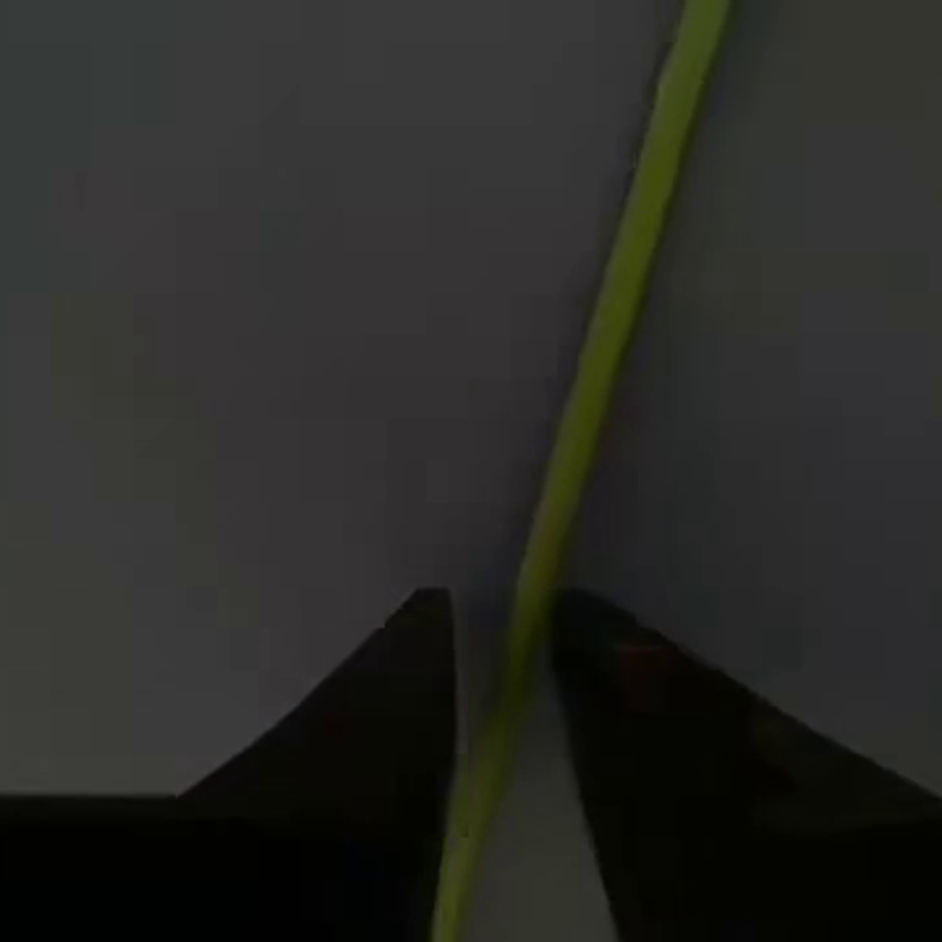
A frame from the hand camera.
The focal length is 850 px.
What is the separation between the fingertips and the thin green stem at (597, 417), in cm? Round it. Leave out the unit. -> 3
